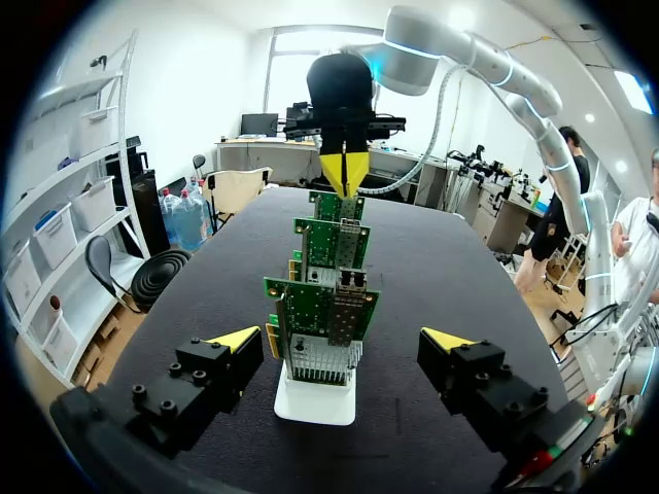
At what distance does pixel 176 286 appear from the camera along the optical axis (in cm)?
27.3

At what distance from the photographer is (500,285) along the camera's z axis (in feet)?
1.251

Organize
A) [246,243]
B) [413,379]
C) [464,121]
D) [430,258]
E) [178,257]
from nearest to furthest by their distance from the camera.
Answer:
[413,379], [246,243], [430,258], [178,257], [464,121]

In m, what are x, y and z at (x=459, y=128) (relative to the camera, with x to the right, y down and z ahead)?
(1.664, -1.715, 2.307)

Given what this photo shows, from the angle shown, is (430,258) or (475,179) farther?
(475,179)

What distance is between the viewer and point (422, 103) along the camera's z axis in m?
2.252

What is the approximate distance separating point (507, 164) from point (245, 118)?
390.4 centimetres

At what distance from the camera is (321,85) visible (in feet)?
0.587

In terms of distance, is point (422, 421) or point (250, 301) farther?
point (250, 301)

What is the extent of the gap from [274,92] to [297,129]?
3318 mm

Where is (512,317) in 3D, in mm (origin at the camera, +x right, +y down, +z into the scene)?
(329, 126, 302)

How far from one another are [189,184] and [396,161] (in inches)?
97.03

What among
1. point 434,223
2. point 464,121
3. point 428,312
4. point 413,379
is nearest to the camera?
point 413,379

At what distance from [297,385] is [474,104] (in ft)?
11.328

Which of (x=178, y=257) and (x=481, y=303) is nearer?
(x=481, y=303)

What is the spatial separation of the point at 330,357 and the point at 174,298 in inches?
10.43

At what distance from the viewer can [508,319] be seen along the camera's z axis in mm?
298

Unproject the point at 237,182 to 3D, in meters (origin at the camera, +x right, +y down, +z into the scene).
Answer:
(-0.664, -0.448, 1.246)

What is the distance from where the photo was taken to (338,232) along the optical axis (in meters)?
0.182

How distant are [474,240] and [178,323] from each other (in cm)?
70.5

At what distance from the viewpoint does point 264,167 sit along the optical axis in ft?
9.433

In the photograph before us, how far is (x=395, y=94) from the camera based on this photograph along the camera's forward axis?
7.416ft

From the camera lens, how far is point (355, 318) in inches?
4.44
